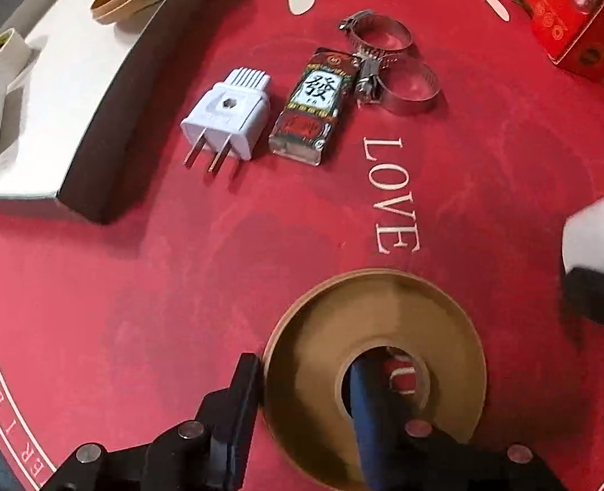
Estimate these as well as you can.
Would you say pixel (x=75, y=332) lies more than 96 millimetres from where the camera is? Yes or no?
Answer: yes
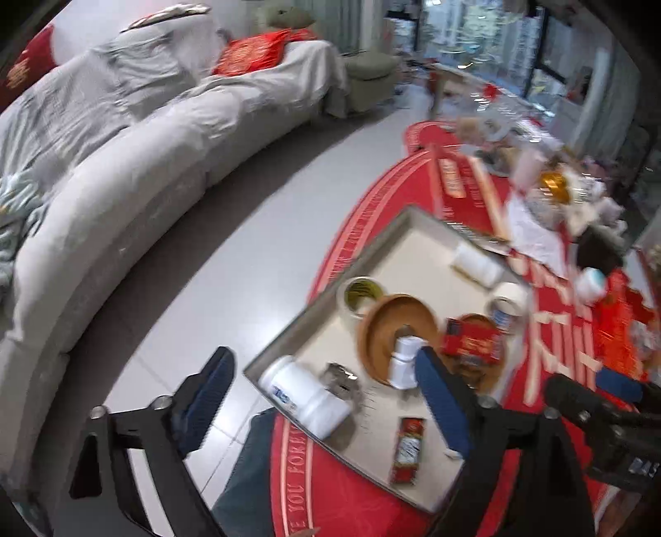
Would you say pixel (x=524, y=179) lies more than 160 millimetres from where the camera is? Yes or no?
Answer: yes
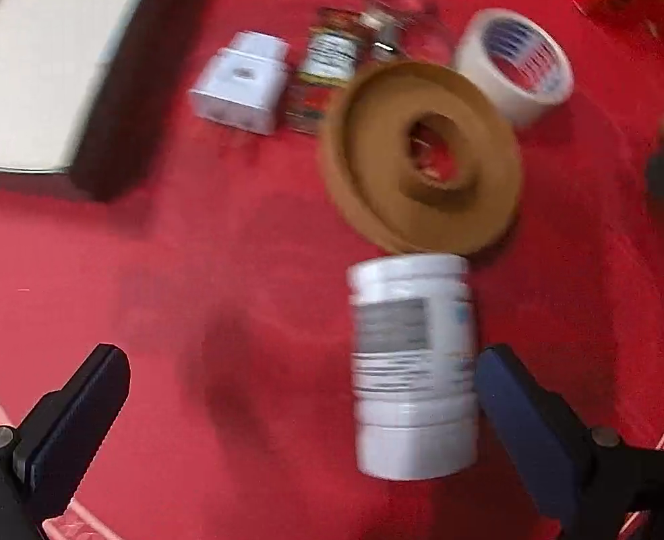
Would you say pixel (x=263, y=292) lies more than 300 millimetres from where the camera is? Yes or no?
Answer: no
